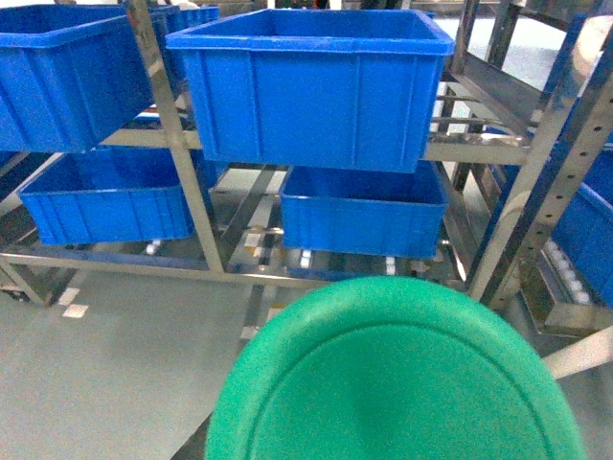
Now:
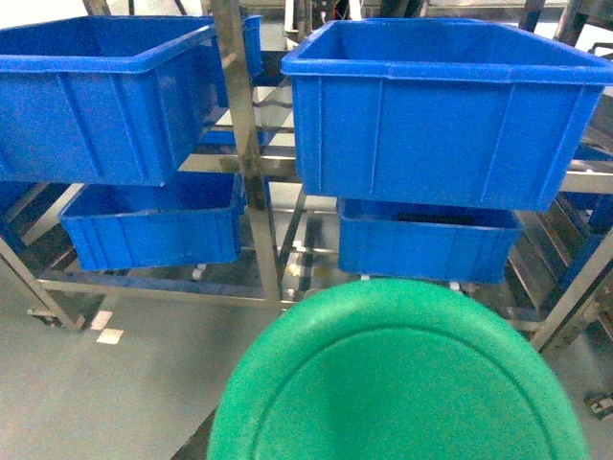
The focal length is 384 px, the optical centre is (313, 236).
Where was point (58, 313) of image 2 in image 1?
[26, 288]
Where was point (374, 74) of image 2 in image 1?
[240, 47]
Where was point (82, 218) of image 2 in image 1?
[40, 195]
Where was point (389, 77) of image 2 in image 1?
[251, 49]
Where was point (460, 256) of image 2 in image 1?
[393, 231]
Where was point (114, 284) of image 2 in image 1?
[72, 257]
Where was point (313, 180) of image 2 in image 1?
[209, 146]
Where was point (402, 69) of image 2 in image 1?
[261, 42]
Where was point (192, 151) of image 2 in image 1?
[120, 126]
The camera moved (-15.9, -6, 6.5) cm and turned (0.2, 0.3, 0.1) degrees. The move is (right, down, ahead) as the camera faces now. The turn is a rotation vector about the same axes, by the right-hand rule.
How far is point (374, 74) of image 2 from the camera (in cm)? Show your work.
In image 1: (240, 47)
Lens distortion: small
Corrected for the turn = (240, 47) rotated by (-0.2, -0.3, -0.1) degrees = (238, 49)
Disparity in x = 238 - 374 = -136 px
Pixels from centre = 238 - 313 = -75 px
Depth = (focal length × move right - pixels from centre × move ahead) / disparity = (384 × (-15.9) - (-75) × 6.5) / (-136) = (-6105.6 - (-487.5)) / (-136) = -5618.1 / (-136) = 41.3 cm
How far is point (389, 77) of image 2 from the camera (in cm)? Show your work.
In image 1: (251, 49)
Lens distortion: small
Corrected for the turn = (251, 49) rotated by (-0.2, -0.3, -0.1) degrees = (249, 51)
Disparity in x = 249 - 389 = -140 px
Pixels from centre = 249 - 313 = -64 px
Depth = (focal length × move right - pixels from centre × move ahead) / disparity = (384 × (-15.9) - (-64) × 6.5) / (-140) = (-6105.6 - (-416)) / (-140) = -5689.6 / (-140) = 40.6 cm
